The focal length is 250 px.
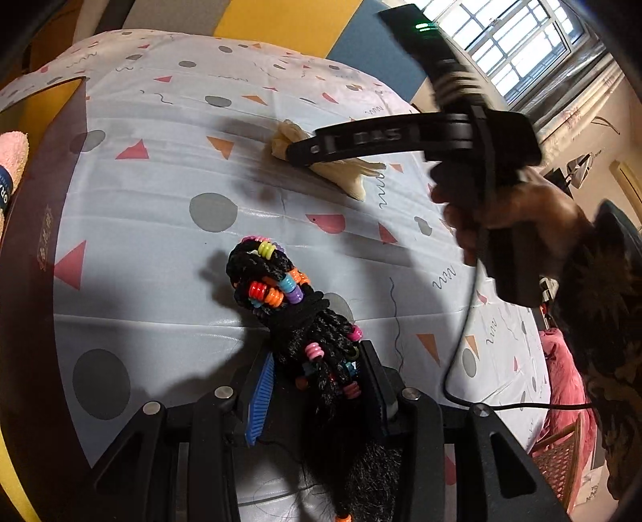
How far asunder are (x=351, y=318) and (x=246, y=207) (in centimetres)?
10.1

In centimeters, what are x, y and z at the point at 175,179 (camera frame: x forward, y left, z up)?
(13.5, 9.3, 6.7)

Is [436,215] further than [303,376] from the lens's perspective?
Yes

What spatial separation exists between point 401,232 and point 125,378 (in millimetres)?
258

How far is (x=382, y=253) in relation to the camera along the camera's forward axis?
20.9 cm

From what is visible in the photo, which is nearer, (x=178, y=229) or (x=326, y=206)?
(x=178, y=229)

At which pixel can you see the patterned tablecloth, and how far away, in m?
[160,192], 0.126 m

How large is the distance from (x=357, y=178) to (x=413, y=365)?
17.0cm

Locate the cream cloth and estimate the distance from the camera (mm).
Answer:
(344, 172), 207 mm

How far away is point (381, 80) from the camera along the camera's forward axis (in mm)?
649

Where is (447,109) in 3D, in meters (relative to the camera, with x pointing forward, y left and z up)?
(0.096, -0.072, 0.093)

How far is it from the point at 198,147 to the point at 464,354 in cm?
30.7

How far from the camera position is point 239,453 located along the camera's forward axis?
0.288 feet

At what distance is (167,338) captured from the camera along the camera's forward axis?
97 mm

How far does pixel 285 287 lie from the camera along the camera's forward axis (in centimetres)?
10.1

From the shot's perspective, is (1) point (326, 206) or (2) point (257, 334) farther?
(1) point (326, 206)

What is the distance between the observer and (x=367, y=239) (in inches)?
8.14

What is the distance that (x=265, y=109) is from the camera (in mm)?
235

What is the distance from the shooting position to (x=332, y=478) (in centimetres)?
8.1
